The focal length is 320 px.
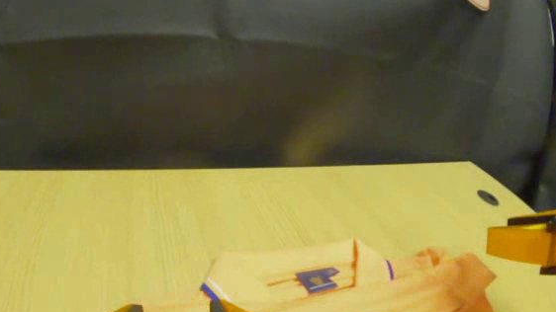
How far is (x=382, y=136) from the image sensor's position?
22.11 inches

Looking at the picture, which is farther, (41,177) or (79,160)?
(79,160)

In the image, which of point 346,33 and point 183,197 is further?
point 346,33

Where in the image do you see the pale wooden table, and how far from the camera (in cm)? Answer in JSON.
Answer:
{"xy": [37, 246], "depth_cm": 20.4}

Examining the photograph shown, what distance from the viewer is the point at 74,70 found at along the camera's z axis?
0.323 meters

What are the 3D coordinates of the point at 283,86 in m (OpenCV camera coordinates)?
(0.012, -0.112, 0.445)

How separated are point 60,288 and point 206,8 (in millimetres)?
391

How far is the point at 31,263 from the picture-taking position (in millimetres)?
185

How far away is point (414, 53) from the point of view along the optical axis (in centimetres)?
50.7

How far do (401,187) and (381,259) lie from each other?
21.1 cm

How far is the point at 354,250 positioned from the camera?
0.294 m

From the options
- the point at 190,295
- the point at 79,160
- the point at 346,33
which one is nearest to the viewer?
the point at 190,295

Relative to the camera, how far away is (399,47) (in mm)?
489

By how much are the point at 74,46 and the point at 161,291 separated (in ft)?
1.103

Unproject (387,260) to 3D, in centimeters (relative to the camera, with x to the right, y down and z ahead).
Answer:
(11.9, 11.5, 29.7)

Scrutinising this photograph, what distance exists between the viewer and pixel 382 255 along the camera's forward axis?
1.021 feet

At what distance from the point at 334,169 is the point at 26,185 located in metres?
0.417

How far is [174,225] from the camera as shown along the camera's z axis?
0.283m
